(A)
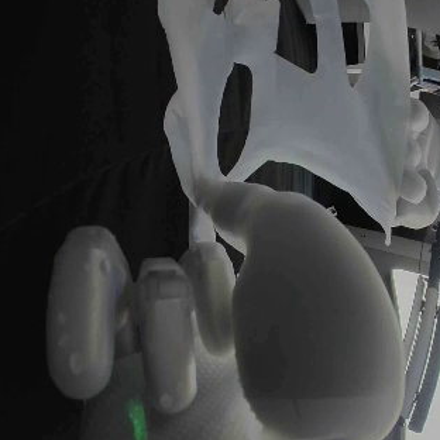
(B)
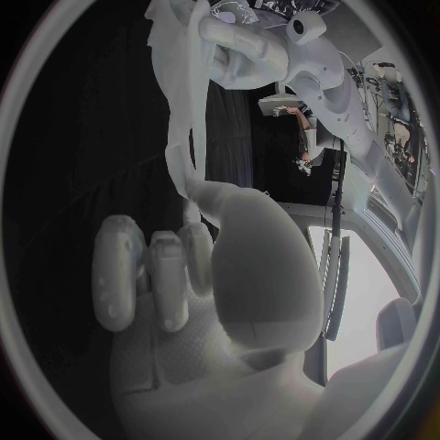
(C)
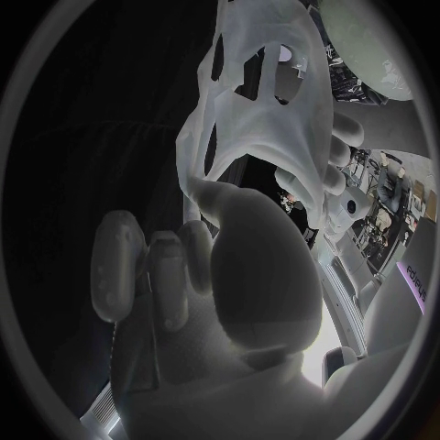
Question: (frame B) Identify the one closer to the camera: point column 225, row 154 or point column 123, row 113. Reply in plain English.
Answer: It looks like point column 123, row 113 is nearer.

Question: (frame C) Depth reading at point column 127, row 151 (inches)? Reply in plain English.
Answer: The depth is 12.5 inches.

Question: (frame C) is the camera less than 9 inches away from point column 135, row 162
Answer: no

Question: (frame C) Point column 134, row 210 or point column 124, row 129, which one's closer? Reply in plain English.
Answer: Point column 124, row 129, it seems.

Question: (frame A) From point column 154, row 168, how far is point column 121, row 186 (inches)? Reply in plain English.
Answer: roughly 3.8 inches

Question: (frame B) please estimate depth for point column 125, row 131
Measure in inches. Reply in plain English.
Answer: Approximately 12.9 inches.

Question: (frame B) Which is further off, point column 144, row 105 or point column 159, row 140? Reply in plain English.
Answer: Probably point column 159, row 140.

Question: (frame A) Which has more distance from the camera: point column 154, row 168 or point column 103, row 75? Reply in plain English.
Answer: Point column 154, row 168, I'd say.

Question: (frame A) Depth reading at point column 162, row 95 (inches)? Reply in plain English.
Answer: Somewhere near 17.9 inches.

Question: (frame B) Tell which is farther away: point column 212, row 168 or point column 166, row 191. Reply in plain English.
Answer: I think point column 212, row 168.

